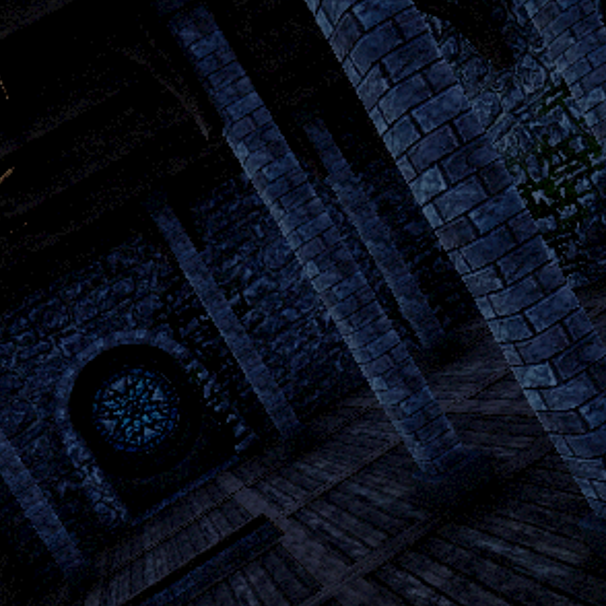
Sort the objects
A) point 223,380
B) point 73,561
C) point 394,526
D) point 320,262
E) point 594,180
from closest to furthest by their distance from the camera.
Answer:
point 320,262 → point 394,526 → point 73,561 → point 594,180 → point 223,380

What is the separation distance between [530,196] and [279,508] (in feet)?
24.1

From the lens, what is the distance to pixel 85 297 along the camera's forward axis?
14084 millimetres

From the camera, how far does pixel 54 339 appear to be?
1379 centimetres

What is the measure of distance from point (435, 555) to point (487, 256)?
2.93 metres

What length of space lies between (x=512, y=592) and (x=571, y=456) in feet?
3.86

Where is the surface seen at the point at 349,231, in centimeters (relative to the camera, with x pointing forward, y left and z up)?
(1582, -97, 153)

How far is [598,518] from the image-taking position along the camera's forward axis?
4.08 meters

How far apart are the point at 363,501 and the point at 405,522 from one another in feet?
4.13

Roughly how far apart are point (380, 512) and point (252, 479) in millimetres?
5077

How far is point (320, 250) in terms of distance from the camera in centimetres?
612

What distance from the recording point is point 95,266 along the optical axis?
1424 cm

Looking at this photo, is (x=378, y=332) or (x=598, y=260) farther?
(x=598, y=260)

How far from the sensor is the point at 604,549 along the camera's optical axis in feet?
13.2

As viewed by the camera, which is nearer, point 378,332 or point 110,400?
point 378,332

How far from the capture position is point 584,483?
400 centimetres

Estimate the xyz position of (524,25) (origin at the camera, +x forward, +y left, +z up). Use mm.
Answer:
(11119, -3206, 4026)

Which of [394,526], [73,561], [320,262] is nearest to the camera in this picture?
[320,262]

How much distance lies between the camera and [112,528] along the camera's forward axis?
1326cm

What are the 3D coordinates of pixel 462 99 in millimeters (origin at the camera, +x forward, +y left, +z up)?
(3837, -814, 1040)

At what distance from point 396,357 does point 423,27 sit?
304 cm

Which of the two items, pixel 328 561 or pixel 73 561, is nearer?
pixel 328 561

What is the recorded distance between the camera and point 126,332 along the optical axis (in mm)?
14102
